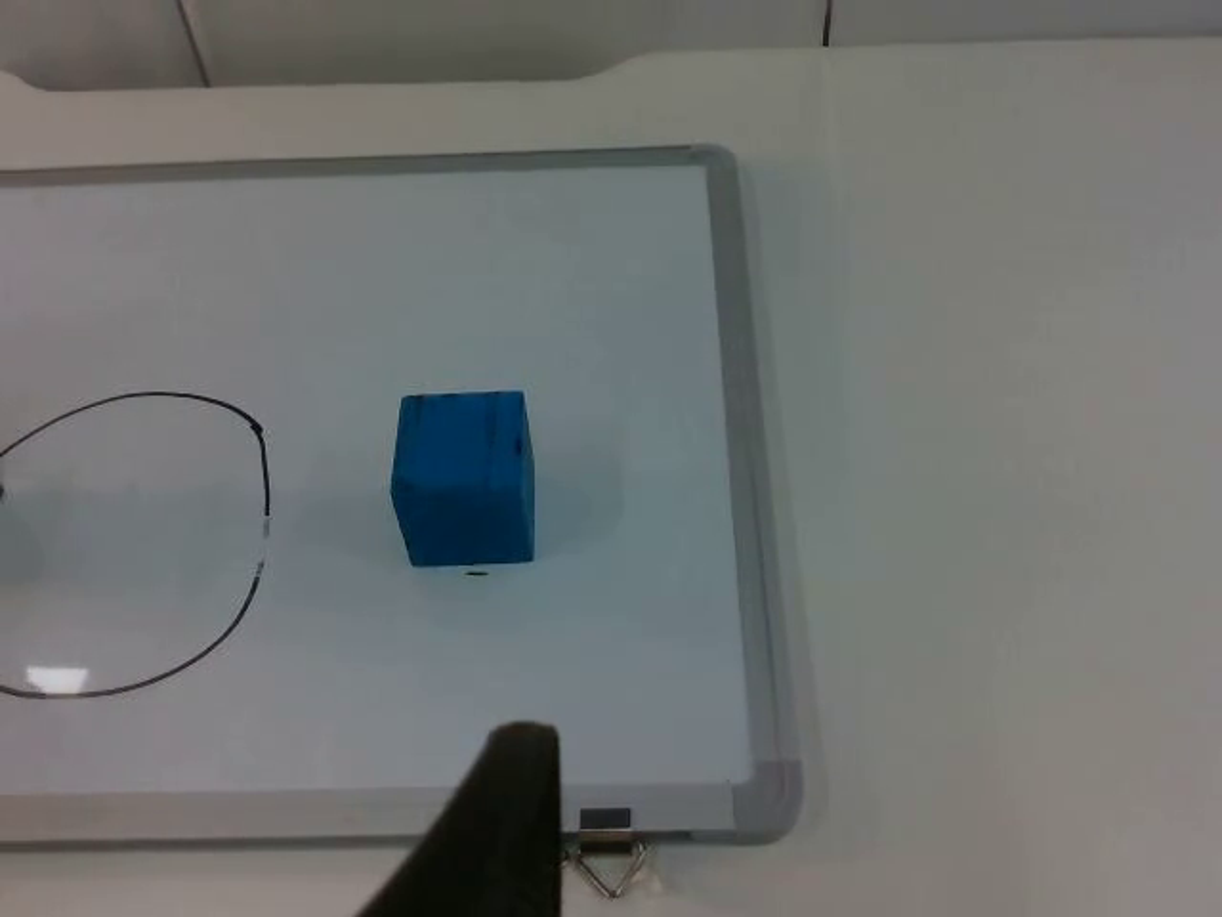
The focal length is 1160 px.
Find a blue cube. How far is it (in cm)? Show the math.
Position in the image: (464, 478)
Opposite edges: (458, 394), (465, 566)
Size in pixels = √((465 - 458)² + (566 - 394)²) = 172 px
Real size ≈ 6.8 cm
Distance = focal length × real size / size in pixels = 1160 × 6.8 / 172 = 45.9 cm
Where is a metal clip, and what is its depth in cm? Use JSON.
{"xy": [611, 872], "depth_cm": 38.7}
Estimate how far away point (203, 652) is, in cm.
44.6
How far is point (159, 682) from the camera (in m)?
0.439
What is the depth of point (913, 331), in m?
0.541
